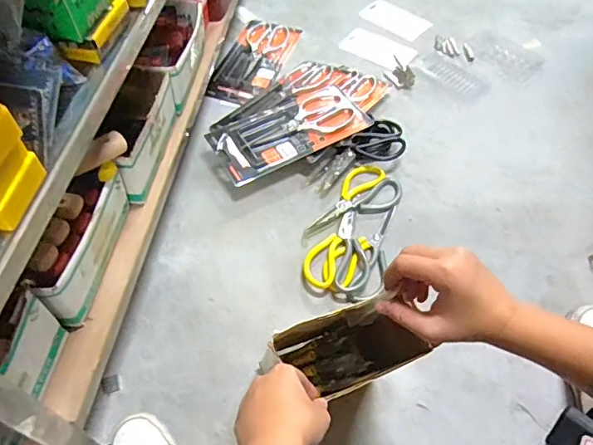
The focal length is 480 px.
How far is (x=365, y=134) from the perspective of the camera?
35.60 inches

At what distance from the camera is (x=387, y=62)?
41.26 inches

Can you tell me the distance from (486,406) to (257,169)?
0.503 m

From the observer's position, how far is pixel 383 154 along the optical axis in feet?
2.938

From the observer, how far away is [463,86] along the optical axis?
1034 millimetres

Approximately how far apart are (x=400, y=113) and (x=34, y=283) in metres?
0.738

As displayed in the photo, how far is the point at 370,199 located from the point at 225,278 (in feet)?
0.946

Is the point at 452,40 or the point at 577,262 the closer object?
the point at 577,262

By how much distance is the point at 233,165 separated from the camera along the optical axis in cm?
82.5

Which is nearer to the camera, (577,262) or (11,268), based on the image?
(11,268)

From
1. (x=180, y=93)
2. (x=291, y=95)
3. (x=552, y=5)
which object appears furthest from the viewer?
(x=552, y=5)

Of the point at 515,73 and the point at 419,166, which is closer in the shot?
the point at 419,166

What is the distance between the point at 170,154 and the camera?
29.78 inches

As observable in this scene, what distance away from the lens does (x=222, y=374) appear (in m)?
0.669

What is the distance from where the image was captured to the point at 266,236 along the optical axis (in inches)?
31.57

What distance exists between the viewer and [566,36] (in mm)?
1148

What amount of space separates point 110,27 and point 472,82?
0.788m

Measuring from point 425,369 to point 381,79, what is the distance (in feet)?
2.024

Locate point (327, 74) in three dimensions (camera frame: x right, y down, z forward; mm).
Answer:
(63, -300, 979)

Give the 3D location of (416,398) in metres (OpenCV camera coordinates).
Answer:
(0.165, 0.243, 0.665)

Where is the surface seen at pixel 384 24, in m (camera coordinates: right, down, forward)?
(0.206, -0.466, 1.136)

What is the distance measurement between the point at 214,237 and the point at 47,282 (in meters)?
0.323

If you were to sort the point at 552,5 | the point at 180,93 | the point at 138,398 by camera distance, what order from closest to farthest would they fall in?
the point at 138,398, the point at 180,93, the point at 552,5
